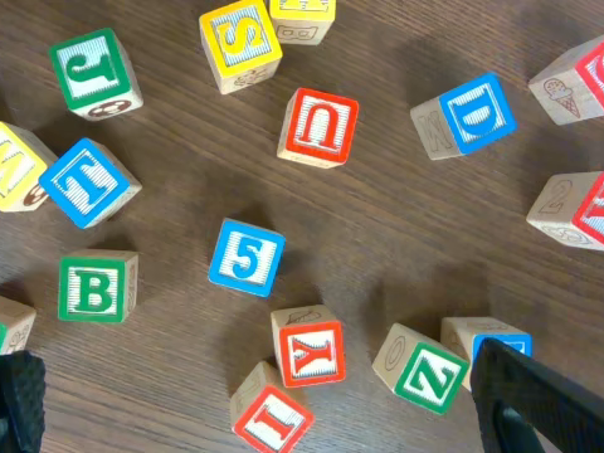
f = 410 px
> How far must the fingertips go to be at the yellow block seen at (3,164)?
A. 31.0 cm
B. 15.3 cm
B. 15.3 cm
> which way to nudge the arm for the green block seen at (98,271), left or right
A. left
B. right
A. left
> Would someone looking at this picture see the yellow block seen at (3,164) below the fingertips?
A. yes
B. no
B. no
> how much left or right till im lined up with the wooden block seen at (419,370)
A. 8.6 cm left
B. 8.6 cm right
B. 8.6 cm right
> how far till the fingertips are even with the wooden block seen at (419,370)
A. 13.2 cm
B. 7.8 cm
B. 7.8 cm
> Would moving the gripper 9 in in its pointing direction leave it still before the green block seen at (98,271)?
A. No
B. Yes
A. No
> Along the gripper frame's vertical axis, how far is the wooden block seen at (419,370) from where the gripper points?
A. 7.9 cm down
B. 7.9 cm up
A. 7.9 cm down
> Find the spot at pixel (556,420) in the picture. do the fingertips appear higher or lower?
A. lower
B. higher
B. higher
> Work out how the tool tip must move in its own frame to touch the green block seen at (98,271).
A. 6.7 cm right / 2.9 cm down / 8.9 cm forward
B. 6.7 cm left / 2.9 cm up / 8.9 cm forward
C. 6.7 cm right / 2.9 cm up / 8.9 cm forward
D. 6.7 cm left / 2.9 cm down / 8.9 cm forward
D. 6.7 cm left / 2.9 cm down / 8.9 cm forward
